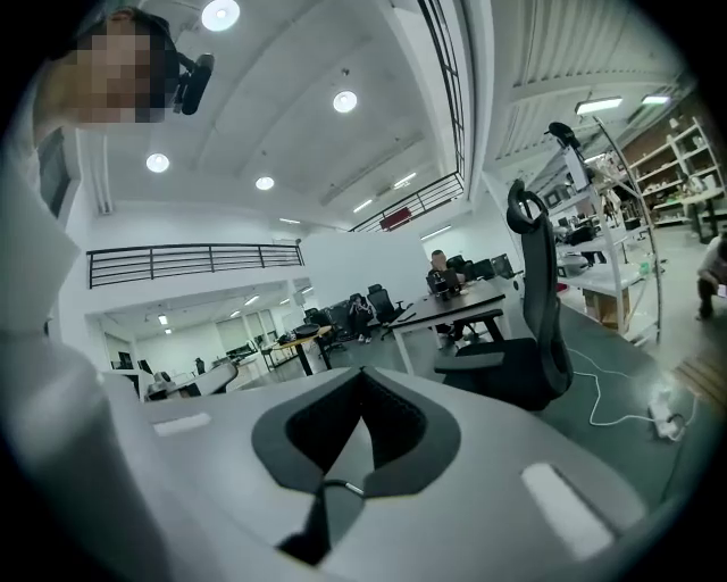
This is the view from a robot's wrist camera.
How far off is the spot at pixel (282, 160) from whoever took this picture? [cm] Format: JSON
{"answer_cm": 453.4}
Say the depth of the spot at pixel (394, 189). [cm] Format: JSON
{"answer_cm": 764.0}
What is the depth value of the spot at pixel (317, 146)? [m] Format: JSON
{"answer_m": 4.459}
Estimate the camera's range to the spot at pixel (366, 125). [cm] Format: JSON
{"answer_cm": 415.5}
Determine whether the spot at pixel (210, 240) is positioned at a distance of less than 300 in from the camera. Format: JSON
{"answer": true}
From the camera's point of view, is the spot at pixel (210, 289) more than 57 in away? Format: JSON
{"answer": true}
